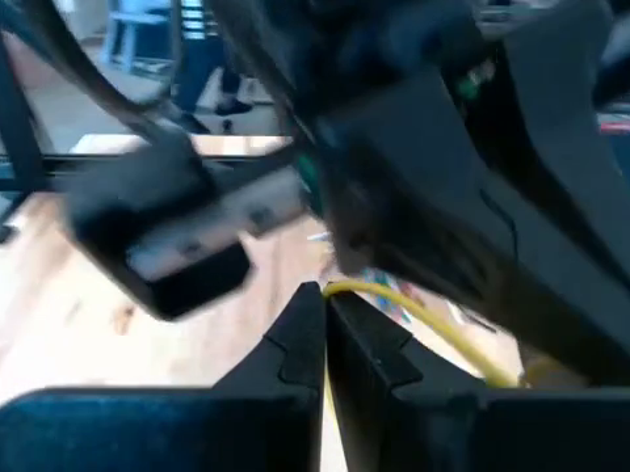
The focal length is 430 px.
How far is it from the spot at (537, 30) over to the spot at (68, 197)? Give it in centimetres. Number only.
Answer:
10.7
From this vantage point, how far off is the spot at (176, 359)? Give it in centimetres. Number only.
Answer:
32.7
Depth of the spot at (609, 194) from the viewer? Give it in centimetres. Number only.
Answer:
7.3
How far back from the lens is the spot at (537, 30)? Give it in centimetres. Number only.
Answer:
8.4
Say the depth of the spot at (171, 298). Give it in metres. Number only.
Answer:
0.119
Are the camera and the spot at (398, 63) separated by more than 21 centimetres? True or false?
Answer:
False
